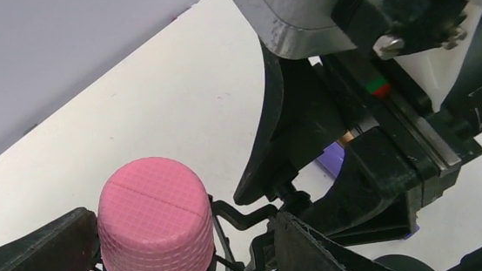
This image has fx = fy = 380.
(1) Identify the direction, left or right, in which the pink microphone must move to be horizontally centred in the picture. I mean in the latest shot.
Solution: right
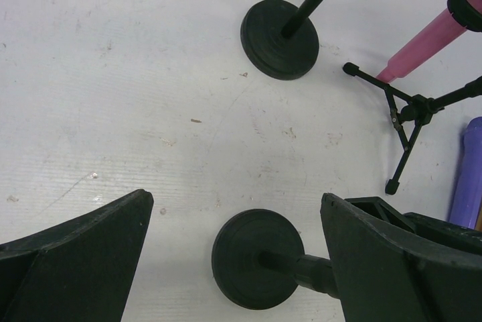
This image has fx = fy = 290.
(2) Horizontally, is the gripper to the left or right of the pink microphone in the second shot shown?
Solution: left
